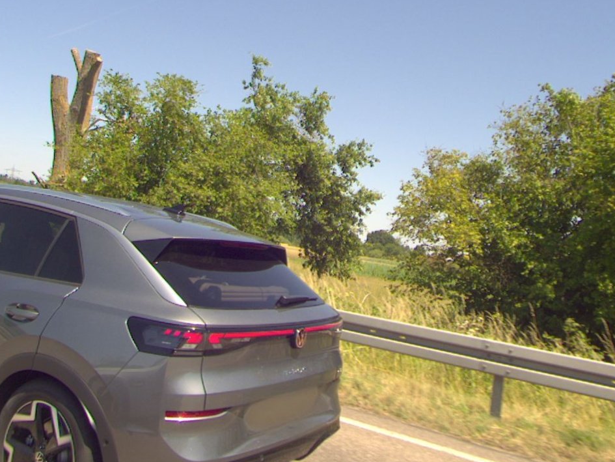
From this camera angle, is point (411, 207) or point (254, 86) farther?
point (254, 86)

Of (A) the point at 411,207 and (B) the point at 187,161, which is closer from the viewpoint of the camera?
(A) the point at 411,207

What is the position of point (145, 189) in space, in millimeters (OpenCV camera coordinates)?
(-4764, -1153, 18761)

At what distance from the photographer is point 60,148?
18665 mm

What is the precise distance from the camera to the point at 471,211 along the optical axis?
16.1 metres

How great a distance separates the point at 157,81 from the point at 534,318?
10.4 m

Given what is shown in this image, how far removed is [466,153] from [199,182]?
8903mm

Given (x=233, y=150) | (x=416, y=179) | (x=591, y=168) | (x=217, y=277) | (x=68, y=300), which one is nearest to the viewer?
(x=217, y=277)

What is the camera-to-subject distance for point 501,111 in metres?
16.2

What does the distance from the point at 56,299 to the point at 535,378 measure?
4.46 m

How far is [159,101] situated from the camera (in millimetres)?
15453

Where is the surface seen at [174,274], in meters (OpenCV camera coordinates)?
(-0.59, 0.18, 2.85)

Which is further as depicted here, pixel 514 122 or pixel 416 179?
pixel 416 179

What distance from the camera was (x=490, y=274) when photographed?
15267 millimetres

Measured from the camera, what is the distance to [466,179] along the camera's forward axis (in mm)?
16979

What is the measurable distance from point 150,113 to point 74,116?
2619 millimetres

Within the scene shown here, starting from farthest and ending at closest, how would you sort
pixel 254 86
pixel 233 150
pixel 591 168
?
pixel 254 86
pixel 233 150
pixel 591 168

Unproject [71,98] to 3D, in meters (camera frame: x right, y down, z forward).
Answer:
(-6.81, -3.69, 18.44)

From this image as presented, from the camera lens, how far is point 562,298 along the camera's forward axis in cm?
1536

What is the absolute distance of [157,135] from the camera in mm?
16722

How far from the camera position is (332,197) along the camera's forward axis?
82.5ft

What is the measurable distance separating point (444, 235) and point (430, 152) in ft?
15.8

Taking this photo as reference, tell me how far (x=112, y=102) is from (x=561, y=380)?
1519 cm
